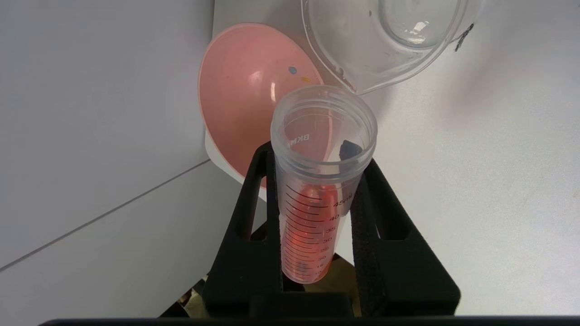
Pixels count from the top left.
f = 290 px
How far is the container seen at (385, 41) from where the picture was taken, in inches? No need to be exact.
9 inches
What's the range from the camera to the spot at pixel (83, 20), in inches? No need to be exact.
9 inches
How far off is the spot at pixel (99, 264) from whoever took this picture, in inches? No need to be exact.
16 inches
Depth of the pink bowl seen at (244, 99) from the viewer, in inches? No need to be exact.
12 inches
